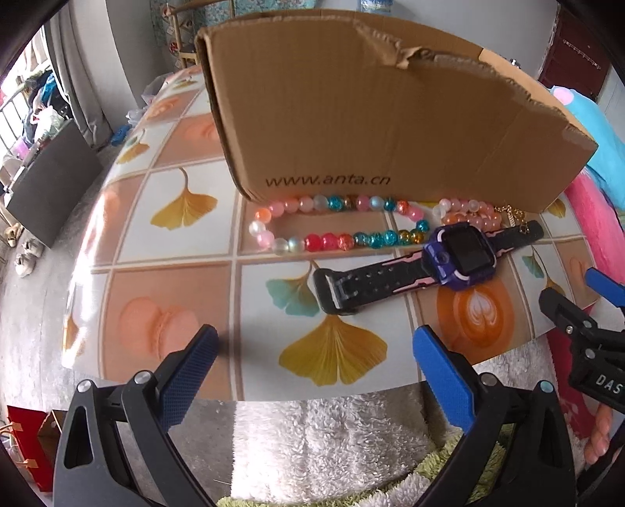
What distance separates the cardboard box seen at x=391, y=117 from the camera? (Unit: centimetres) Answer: 10.7
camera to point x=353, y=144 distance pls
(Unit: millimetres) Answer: 126
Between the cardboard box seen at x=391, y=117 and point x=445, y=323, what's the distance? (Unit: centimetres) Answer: 12.7
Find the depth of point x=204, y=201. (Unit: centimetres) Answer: 17.4
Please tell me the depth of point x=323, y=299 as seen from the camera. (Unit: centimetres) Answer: 13.3
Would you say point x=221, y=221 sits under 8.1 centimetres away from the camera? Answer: no
